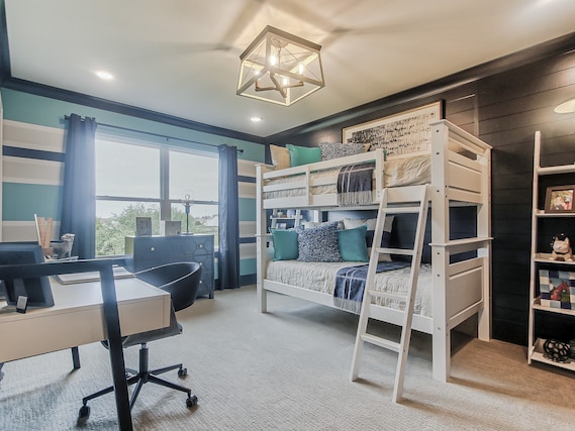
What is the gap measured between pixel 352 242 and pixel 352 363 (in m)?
1.41

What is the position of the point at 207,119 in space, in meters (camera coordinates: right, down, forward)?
(-1.13, -1.36, 4.30)

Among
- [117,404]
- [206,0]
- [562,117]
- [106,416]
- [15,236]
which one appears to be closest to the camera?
[117,404]

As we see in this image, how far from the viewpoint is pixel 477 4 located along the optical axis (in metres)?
2.03

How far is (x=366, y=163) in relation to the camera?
2.61 metres

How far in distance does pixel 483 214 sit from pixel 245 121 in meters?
3.19

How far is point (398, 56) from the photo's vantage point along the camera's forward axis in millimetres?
2646

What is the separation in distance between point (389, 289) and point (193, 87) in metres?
2.79

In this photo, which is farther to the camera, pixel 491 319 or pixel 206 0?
pixel 491 319

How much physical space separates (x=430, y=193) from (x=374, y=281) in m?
0.78

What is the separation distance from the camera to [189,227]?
4.51 m

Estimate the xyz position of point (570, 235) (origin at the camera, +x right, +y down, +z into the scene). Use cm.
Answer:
(219, 16, 240)

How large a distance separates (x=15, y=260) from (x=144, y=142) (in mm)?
3268

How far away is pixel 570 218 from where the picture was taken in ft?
7.85

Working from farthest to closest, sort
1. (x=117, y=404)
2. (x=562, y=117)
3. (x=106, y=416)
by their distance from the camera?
1. (x=562, y=117)
2. (x=106, y=416)
3. (x=117, y=404)

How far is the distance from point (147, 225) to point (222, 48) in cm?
237

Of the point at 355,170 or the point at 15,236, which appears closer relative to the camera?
the point at 355,170

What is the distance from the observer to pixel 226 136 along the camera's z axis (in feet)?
15.7

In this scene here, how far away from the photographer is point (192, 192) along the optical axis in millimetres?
4533

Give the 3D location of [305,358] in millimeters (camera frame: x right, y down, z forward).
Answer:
(138, 1103, 2346)

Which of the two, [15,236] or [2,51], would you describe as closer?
[2,51]

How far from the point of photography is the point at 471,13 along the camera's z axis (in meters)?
2.12

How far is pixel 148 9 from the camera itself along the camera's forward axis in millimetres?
2046
